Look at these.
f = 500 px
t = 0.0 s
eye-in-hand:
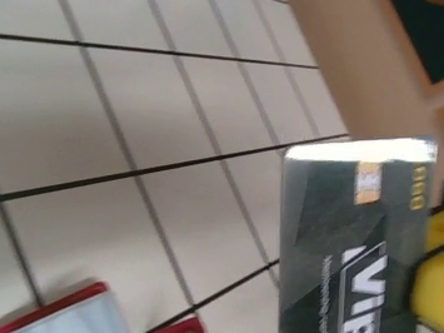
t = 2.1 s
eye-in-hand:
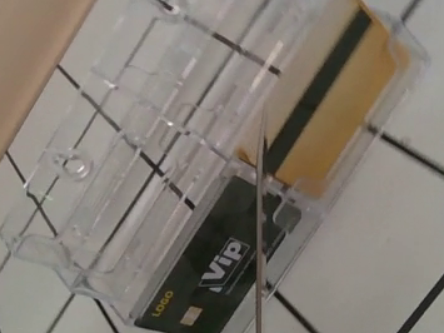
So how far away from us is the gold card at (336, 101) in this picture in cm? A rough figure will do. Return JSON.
{"result_cm": 24}

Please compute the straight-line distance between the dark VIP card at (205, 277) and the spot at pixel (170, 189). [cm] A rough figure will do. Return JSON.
{"result_cm": 10}

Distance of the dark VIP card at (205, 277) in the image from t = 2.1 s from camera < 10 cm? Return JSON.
{"result": false}

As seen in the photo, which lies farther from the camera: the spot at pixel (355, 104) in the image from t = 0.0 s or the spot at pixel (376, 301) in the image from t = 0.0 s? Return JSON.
{"result": "spot at pixel (355, 104) in the image from t = 0.0 s"}

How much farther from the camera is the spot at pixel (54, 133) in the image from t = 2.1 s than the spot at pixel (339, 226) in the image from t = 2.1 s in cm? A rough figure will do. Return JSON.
{"result_cm": 20}

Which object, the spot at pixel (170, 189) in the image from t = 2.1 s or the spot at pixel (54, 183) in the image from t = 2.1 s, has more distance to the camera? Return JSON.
{"result": "spot at pixel (54, 183) in the image from t = 2.1 s"}

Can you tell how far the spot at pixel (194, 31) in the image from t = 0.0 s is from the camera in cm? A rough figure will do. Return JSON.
{"result_cm": 48}

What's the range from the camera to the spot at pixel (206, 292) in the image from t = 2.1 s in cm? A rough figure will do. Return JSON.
{"result_cm": 25}

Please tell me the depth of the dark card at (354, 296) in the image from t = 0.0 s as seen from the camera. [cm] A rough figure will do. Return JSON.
{"result_cm": 13}

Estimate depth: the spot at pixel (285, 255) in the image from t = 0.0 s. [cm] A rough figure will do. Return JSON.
{"result_cm": 11}

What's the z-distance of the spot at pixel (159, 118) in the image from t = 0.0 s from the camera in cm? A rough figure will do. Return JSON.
{"result_cm": 39}

